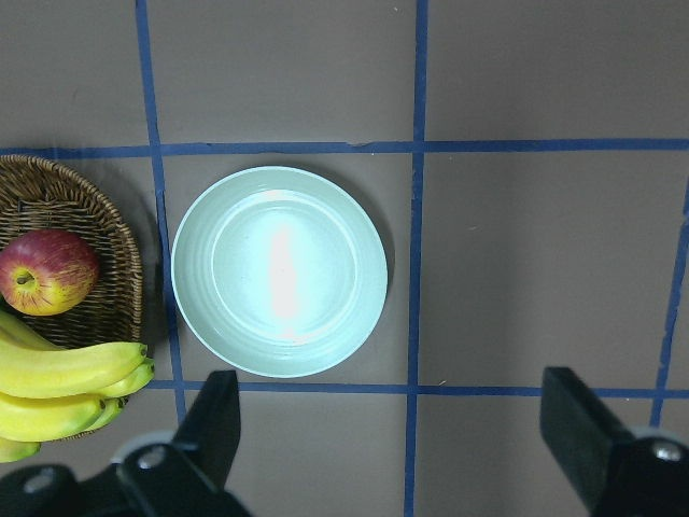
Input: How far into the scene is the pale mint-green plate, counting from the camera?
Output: 47.1 cm
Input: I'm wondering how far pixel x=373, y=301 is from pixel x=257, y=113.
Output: 19.7 cm
